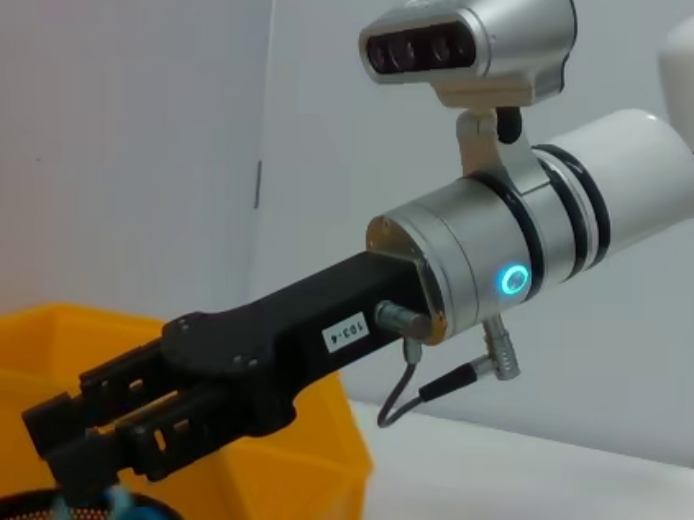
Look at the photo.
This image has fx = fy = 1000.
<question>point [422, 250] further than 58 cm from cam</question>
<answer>no</answer>
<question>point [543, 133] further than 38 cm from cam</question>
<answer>yes</answer>
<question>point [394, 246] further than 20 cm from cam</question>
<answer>yes</answer>
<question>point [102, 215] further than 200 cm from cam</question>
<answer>no</answer>
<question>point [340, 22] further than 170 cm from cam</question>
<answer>no</answer>
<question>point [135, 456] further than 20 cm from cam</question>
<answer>yes</answer>
